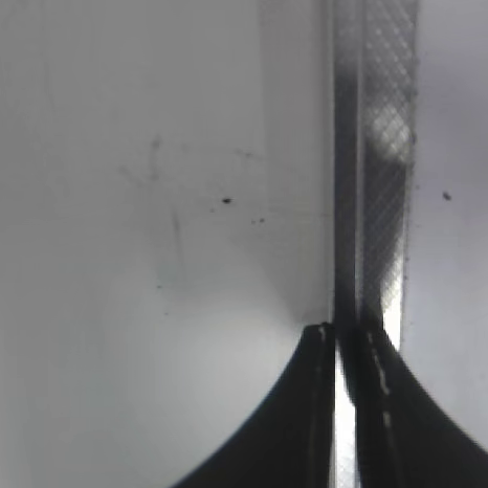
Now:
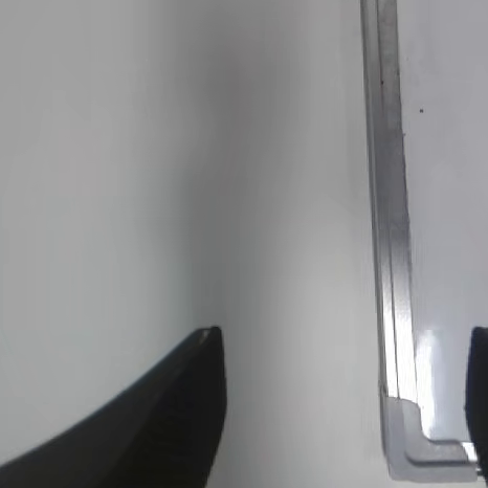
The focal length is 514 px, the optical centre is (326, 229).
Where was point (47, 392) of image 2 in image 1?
out of view
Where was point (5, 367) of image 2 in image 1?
out of view
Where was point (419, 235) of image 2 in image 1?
out of view
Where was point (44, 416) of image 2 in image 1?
out of view
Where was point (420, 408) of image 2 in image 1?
out of view
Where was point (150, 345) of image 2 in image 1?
out of view
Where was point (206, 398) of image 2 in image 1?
on the gripper
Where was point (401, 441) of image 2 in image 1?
out of view
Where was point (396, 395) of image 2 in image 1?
out of view
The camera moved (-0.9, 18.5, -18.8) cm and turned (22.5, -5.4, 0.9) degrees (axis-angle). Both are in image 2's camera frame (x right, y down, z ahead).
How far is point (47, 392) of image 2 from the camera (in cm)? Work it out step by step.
Match in image 1: out of view, so can't triangulate
Depth ≈ 30.1 cm
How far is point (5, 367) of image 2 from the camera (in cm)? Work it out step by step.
Match in image 1: out of view, so can't triangulate
Depth ≈ 30.1 cm
